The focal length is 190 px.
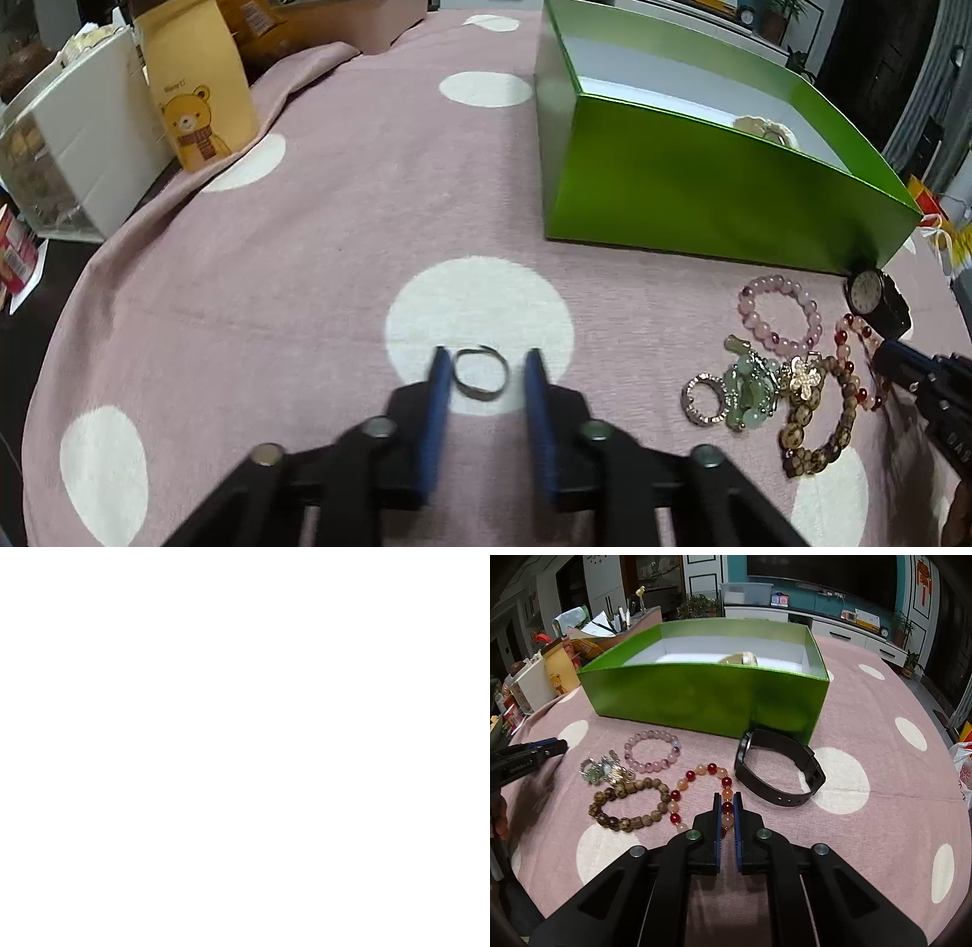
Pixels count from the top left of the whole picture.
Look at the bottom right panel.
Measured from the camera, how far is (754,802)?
0.132m

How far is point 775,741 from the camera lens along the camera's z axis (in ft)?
0.504

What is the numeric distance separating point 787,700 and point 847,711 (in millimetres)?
133

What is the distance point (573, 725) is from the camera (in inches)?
8.28

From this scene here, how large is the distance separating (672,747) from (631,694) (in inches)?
2.84

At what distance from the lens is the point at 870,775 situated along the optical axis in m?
0.138

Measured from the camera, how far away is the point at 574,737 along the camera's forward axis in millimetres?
193

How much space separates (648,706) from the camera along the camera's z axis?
171mm

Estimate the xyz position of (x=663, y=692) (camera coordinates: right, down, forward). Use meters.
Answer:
(-0.058, -0.051, 0.152)

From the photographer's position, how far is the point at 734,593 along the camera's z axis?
1260 mm

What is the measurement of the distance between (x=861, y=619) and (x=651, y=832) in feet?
7.726

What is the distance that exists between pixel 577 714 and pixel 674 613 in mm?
3828

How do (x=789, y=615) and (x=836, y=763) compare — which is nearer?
(x=836, y=763)

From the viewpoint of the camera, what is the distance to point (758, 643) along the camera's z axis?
27.3 centimetres

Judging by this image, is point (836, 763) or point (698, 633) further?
point (698, 633)

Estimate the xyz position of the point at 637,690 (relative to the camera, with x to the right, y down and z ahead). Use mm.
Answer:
(-88, -58, 157)

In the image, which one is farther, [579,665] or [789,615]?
[789,615]
